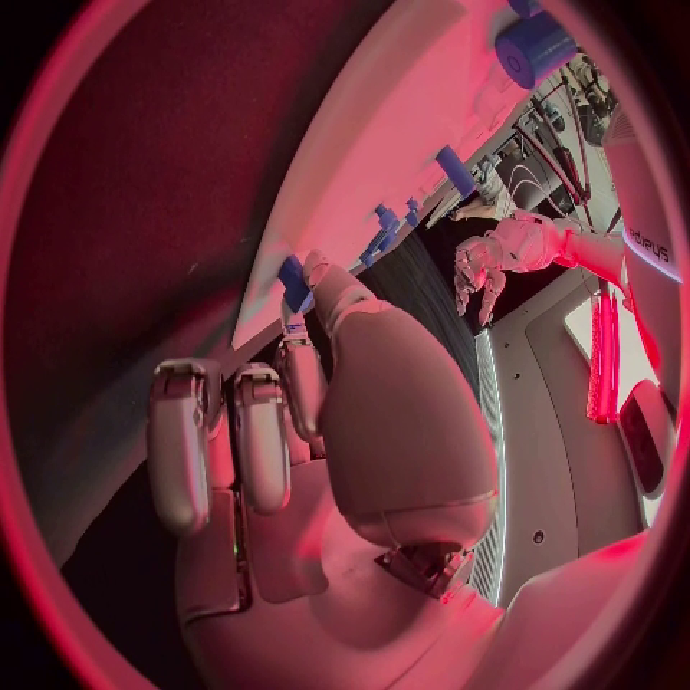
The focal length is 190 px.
**I want to know how far the surface at (233, 358) is from the camera. [cm]**
About 20 cm.

**The surface at (233, 358) is how far from the surface at (173, 344)? [cm]**
About 11 cm.

**Depth to the surface at (506, 387), please. [cm]**
About 154 cm.

**How far does the surface at (316, 154) sit from the surface at (200, 324)? [cm]**
About 10 cm.

